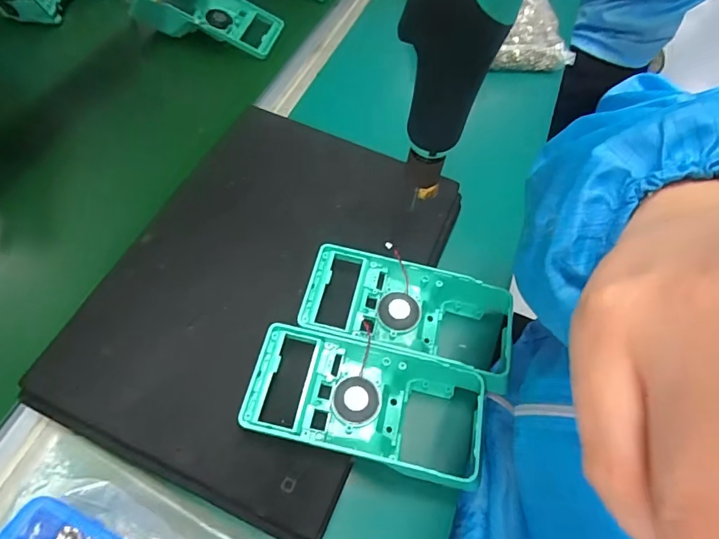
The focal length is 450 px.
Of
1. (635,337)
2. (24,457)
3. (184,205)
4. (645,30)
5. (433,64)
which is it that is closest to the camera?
(635,337)

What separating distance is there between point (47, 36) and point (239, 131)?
1.148 ft

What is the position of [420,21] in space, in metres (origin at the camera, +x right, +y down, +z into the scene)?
(0.027, -0.109, 0.196)

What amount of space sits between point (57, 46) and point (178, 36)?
0.156m

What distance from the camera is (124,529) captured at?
313mm

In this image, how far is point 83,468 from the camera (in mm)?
323

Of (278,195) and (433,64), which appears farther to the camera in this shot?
(278,195)

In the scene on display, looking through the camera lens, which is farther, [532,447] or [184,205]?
[184,205]

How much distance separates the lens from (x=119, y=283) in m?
0.373

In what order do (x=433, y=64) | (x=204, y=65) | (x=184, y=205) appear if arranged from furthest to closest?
(x=204, y=65) → (x=184, y=205) → (x=433, y=64)

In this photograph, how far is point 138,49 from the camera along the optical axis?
0.570 meters

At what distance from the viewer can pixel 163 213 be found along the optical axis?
0.415 meters

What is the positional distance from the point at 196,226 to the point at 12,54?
0.388 metres

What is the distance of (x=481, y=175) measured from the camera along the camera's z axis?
0.635 m

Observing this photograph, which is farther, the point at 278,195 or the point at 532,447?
the point at 278,195

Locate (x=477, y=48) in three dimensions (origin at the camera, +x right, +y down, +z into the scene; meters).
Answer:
(0.054, -0.102, 0.206)

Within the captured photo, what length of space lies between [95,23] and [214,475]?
0.603m

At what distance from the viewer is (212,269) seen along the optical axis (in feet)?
1.294

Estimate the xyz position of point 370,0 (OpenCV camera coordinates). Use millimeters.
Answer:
(17, -402, 670)

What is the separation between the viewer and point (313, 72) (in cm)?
57.6

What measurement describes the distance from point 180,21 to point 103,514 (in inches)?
21.47

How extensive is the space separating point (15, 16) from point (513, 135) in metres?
0.677

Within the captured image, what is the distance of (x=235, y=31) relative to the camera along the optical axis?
586 mm
